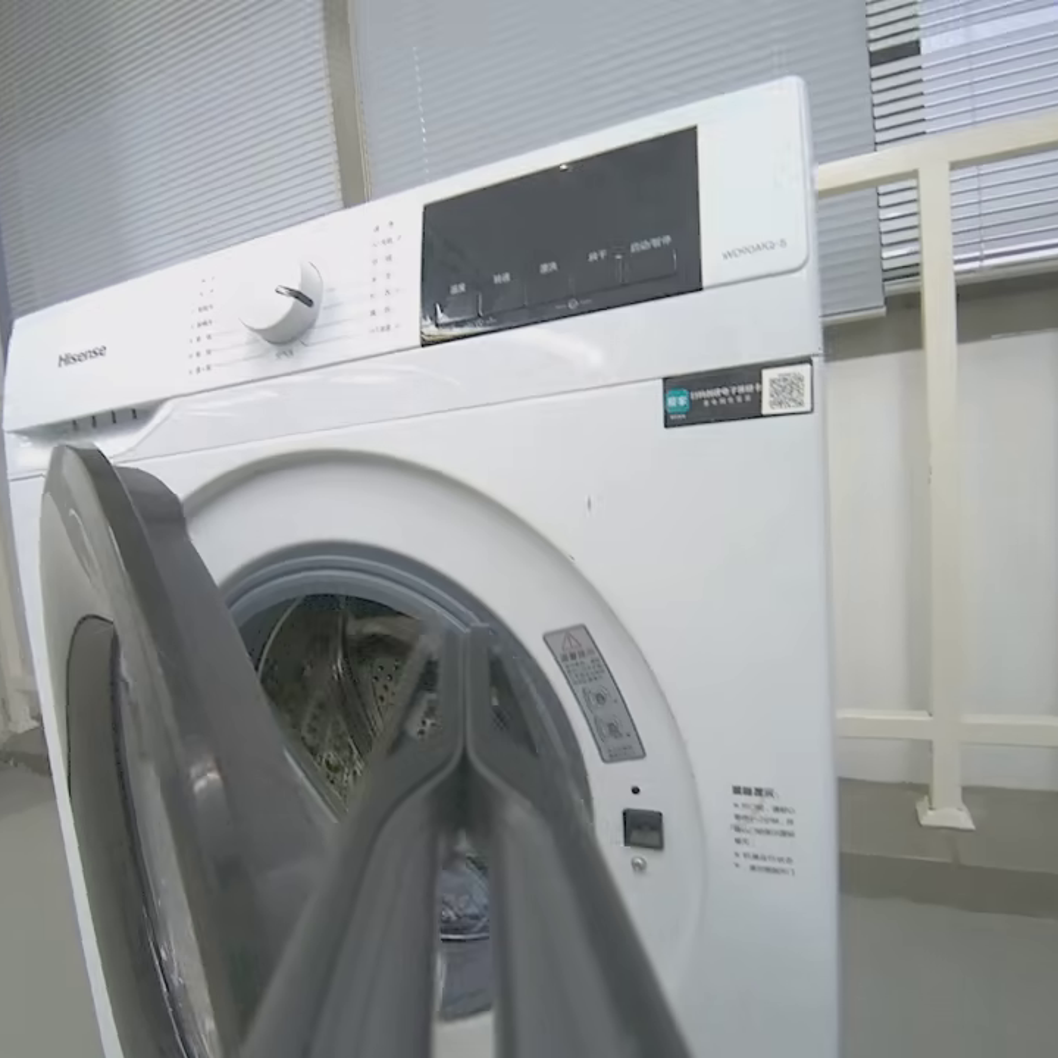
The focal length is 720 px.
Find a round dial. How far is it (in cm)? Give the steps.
Pixel: (282, 299)
Edge pixels: (269, 341), (293, 260)
Span in the image = sqrt((293 - 269)**2 + (341 - 260)**2) = 84 px
Physical span ~ 4.9 cm
Depth = focal length * physical span / span in the image = 720 * 4.9 / 84 = 42.0 cm
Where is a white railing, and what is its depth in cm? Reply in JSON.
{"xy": [974, 144], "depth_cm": 89.6}
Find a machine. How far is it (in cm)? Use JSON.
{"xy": [438, 420], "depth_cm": 39.2}
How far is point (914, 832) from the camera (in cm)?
103.6
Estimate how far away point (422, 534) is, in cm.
42.0
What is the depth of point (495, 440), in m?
0.379
